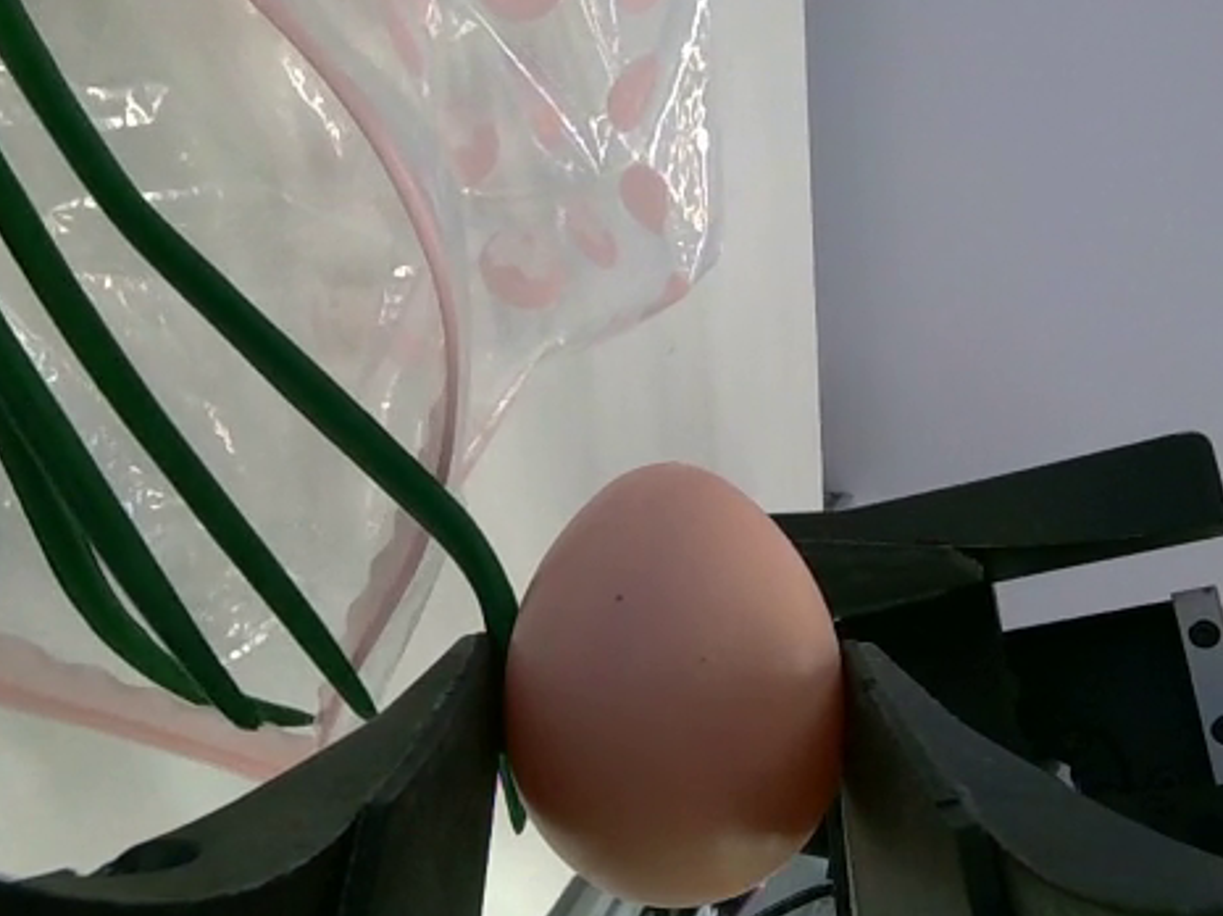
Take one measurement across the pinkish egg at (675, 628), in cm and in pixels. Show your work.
Real span ≈ 5.7 cm
Edges: (675, 464), (675, 906)
Span in the image = 906 - 464 = 442 px
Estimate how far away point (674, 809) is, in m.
0.122
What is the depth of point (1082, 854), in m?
0.072
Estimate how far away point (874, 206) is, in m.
0.717
